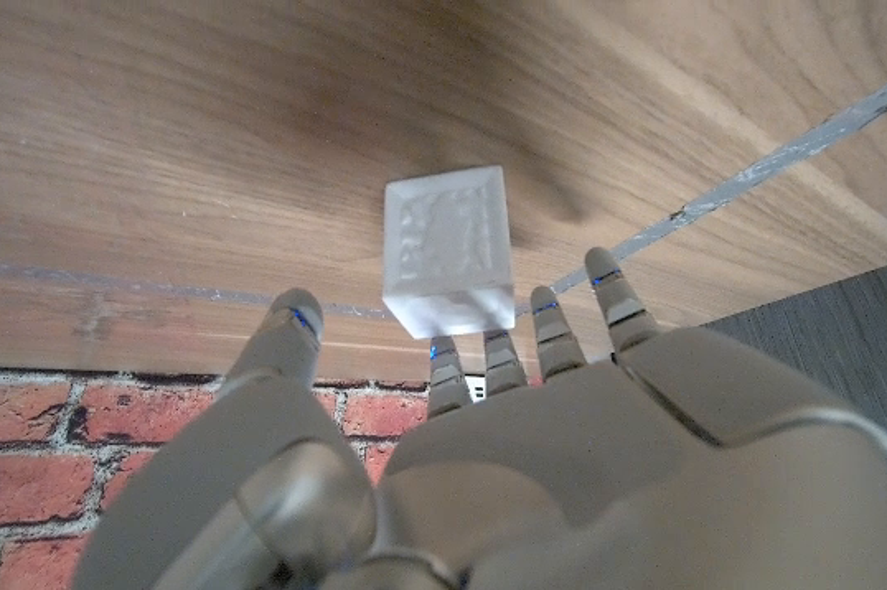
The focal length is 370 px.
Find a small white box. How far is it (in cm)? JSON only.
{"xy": [445, 261], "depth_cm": 14.7}
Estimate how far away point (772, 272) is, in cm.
28.1
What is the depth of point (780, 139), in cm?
15.6
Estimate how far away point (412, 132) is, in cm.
14.2
